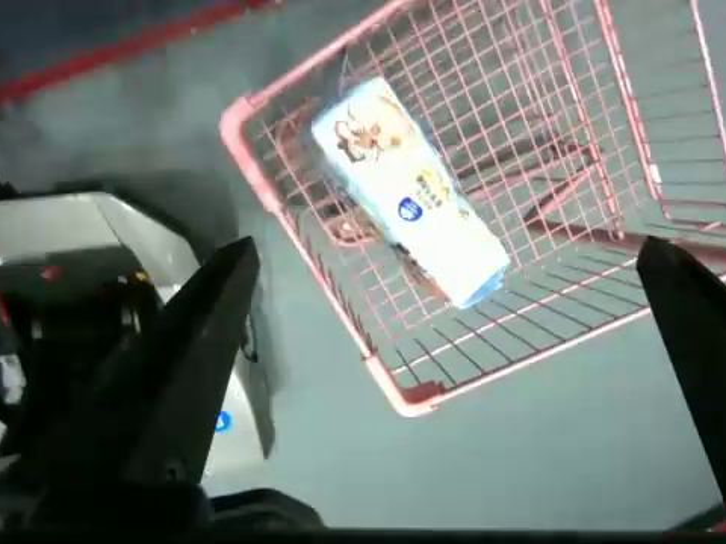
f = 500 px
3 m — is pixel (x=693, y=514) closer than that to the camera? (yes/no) Yes
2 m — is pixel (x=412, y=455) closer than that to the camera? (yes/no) Yes
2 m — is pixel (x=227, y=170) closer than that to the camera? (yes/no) Yes
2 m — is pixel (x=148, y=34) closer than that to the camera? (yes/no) Yes
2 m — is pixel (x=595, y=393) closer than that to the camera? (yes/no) Yes
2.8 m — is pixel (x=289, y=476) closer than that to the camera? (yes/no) Yes
